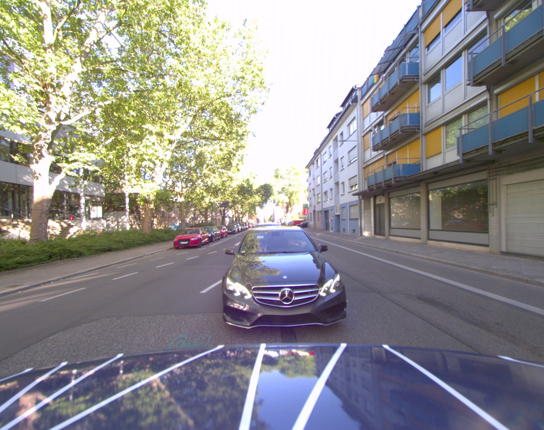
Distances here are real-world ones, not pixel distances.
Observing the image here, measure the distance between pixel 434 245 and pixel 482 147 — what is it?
5921mm

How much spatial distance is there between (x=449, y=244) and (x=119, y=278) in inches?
559

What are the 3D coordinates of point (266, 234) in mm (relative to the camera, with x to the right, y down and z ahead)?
(-141, 436, 5350)

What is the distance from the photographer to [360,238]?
67.6 feet

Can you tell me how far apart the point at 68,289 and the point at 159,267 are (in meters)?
3.29

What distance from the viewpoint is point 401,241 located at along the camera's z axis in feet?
51.1

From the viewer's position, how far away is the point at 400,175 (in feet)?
44.0

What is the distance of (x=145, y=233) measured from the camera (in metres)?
18.0

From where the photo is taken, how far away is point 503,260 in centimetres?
869

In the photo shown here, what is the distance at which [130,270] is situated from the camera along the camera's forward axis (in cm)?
926

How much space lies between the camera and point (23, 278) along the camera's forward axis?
761 cm

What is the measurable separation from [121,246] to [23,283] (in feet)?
23.8

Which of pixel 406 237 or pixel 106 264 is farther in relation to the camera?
pixel 406 237

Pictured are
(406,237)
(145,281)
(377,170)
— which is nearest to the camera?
(145,281)

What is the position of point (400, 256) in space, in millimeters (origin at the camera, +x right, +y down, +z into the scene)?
(6091, 1967, 11434)

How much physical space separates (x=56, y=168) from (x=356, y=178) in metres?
22.0

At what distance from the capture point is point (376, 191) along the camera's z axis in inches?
699

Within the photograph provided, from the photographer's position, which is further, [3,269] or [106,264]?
[106,264]

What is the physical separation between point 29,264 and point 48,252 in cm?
93

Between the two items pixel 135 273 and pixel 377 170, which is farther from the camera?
pixel 377 170

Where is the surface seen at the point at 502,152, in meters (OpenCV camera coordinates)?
(7.09, -1.90, 7.70)

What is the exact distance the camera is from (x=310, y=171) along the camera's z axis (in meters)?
47.5

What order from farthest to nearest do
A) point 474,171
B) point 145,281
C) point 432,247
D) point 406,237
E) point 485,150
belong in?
point 406,237
point 432,247
point 474,171
point 485,150
point 145,281
